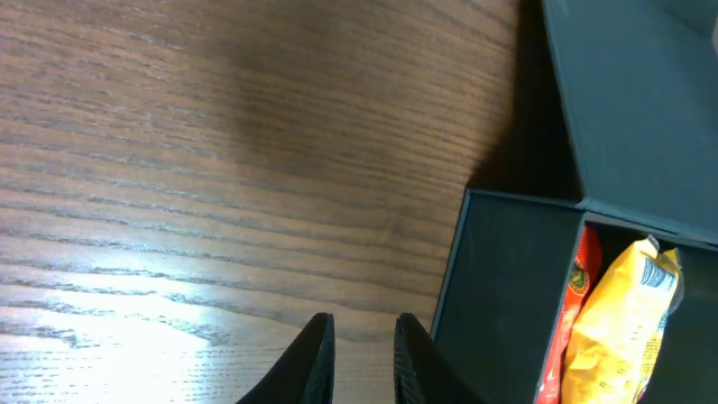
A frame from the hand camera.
Seen from the camera, the point at column 626, row 213 lies at a depth of 17 cm.
Seen from the camera, the point at column 625, row 318 lies at a depth of 23 cm.
The camera is separated from the point at column 508, row 382 by 18 cm.
Looking at the point at column 293, row 373 and the point at column 458, row 37, the one further back is the point at column 458, row 37.
The distance between the lens and the point at column 250, row 372 is 20 cm.
From where the picture was taken, the point at column 147, row 150 is about 17 cm away.
